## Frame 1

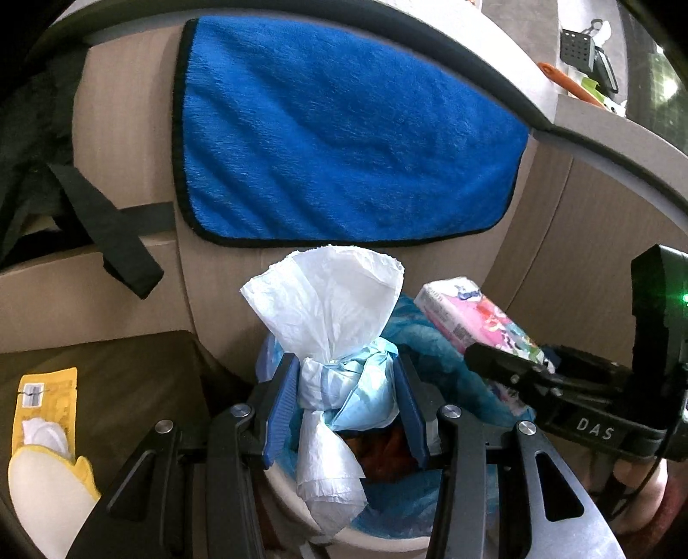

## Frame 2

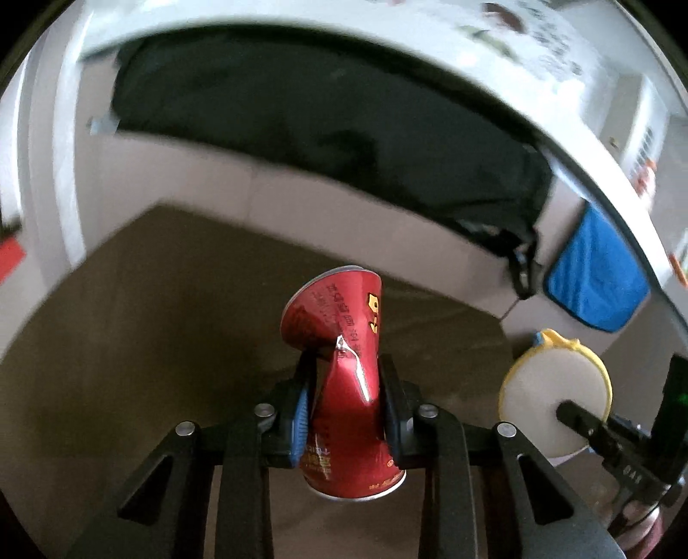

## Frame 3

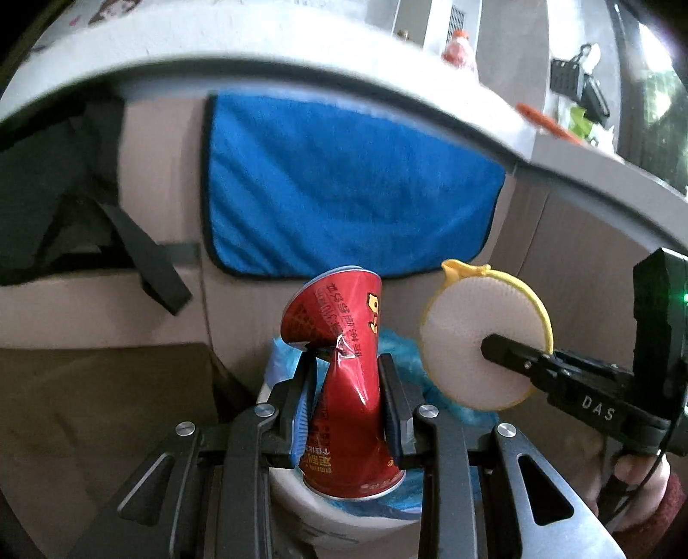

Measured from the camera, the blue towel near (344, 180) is twenty-two centimetres away.
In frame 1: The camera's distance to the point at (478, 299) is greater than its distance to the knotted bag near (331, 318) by five centimetres.
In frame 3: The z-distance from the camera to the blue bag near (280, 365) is twenty-four centimetres.
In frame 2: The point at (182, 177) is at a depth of thirty-two centimetres.
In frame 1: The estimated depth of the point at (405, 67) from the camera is fourteen centimetres.
